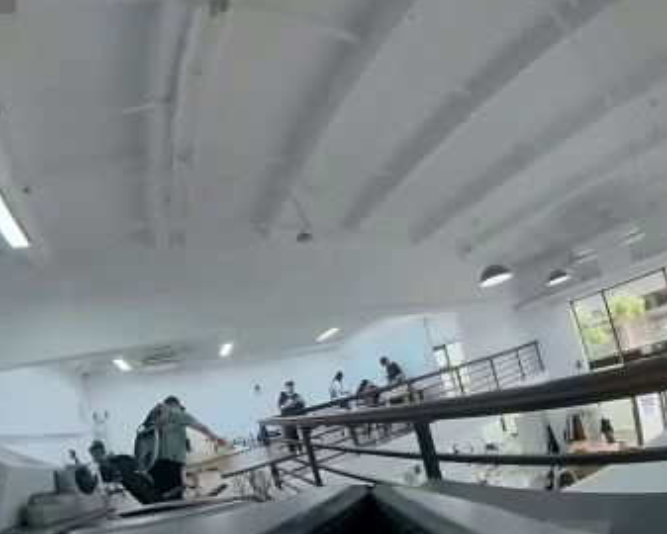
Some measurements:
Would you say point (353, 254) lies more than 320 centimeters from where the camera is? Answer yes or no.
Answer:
yes
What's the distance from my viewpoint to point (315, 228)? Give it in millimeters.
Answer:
5107 millimeters
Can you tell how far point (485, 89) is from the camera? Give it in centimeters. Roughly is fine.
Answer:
301 centimeters
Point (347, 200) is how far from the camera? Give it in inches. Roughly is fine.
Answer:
191 inches
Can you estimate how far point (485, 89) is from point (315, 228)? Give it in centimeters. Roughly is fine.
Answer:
316 centimeters
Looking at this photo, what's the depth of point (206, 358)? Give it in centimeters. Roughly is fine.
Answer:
559 centimeters
